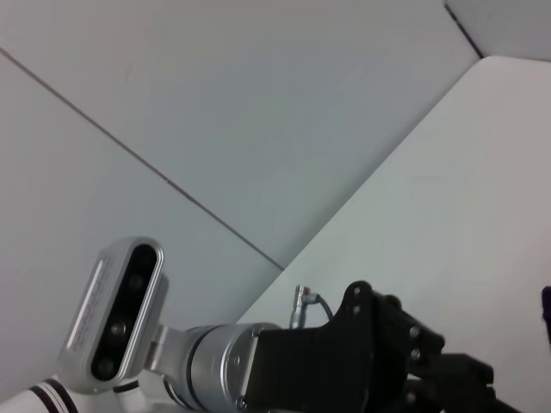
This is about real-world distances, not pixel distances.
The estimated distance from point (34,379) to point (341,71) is 23 inches.
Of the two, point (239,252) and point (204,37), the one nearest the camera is point (204,37).
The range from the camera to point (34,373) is 28 inches.
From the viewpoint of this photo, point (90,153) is 25 inches away.
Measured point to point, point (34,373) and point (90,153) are 12 inches apart.
